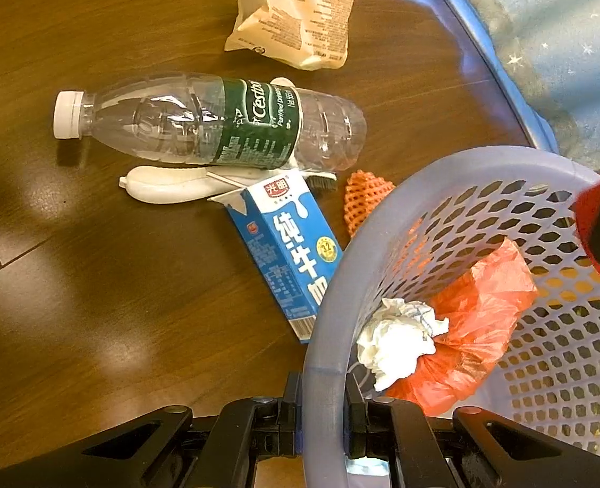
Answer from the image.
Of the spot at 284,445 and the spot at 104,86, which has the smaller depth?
The spot at 284,445 is closer.

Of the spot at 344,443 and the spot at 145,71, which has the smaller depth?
The spot at 344,443 is closer.

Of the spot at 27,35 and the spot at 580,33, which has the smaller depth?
The spot at 27,35 is closer.

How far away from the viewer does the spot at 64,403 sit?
20.1 centimeters or so.

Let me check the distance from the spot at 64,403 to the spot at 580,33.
The distance is about 78.7 centimeters.

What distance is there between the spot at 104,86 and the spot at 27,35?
I get 9.6 centimeters.

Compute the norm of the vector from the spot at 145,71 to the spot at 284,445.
The distance is about 30.1 centimeters.

